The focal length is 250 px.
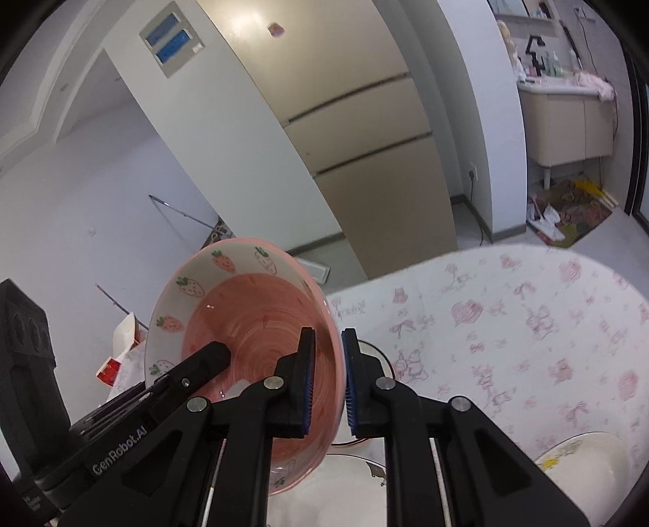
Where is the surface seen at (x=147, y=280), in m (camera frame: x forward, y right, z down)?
(2.177, -1.887, 0.095)

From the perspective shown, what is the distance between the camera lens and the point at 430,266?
38.0 cm

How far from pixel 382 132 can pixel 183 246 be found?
9.075ft

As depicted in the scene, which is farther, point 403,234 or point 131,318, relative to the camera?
point 403,234

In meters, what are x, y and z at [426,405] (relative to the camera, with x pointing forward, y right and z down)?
(0.067, 0.033, 0.043)

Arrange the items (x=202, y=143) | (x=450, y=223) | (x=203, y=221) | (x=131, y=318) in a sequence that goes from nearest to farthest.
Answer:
(x=131, y=318) → (x=450, y=223) → (x=202, y=143) → (x=203, y=221)

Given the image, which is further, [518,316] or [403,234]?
[403,234]

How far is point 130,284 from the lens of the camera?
196.3 centimetres

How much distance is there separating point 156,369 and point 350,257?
1.55 m

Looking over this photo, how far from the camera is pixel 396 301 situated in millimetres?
367

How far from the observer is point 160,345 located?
0.416 feet

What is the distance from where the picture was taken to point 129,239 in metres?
2.04

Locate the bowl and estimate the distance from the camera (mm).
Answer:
(243, 324), 153 mm

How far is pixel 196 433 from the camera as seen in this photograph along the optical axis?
0.05m

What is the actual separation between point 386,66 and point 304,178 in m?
0.97

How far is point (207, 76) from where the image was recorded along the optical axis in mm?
1006

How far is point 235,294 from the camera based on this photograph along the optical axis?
0.15 meters

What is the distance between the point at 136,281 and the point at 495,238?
304.7 cm
